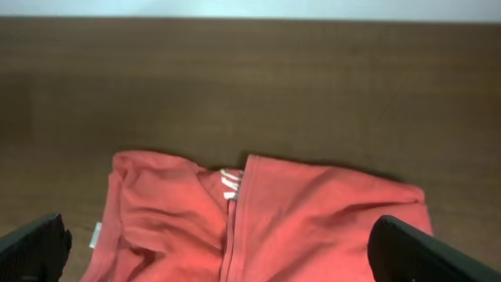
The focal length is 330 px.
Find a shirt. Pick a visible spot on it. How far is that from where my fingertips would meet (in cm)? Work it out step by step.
Where the fingertips would meet: at (217, 230), depth ≈ 9.5 cm
Shirt: at (271, 223), depth ≈ 39.7 cm
Forward = object depth − fingertip depth = 39.7 − 9.5 = 30.2 cm
Right of the fingertips ≈ 6.6 cm
Down from the fingertips ≈ 10.2 cm
Distance = √(forward² + right² + down²) = √(30.2² + 6.6² + 10.2²) = 32.6 cm
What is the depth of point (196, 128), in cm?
51.2
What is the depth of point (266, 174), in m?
0.44
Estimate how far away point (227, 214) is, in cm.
42.1
